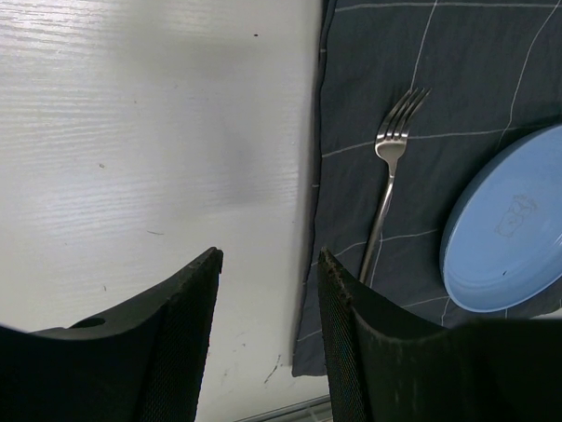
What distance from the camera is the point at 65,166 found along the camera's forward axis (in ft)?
0.684

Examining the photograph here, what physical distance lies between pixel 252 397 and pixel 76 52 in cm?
33.8

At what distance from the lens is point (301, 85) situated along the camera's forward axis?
22.9 cm

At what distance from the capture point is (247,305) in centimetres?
30.6

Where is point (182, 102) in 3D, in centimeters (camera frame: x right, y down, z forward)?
(-5.7, -6.3, 21.2)

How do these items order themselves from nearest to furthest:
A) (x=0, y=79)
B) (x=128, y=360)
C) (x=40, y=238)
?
(x=128, y=360)
(x=0, y=79)
(x=40, y=238)

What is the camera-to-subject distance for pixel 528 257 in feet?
1.281

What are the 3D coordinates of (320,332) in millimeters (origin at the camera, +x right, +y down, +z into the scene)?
(37, 112, 338)

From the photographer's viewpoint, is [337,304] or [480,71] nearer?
[337,304]

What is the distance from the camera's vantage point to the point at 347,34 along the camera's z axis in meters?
0.214

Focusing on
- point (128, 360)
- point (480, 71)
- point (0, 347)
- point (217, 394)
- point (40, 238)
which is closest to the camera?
point (0, 347)

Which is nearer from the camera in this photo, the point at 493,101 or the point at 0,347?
the point at 0,347

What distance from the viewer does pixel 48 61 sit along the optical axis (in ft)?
0.598

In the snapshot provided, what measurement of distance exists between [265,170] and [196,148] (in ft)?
0.161

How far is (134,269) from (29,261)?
0.063m

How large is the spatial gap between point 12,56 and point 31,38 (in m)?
0.013

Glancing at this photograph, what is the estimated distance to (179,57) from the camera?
20.0 centimetres

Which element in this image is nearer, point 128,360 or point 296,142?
point 128,360

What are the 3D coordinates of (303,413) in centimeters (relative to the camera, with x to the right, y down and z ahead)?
(2.6, 23.0, 41.2)

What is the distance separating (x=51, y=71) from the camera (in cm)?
18.5

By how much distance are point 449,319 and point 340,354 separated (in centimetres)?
36.1

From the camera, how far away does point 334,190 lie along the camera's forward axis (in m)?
0.264

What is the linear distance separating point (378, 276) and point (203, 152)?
0.197 meters
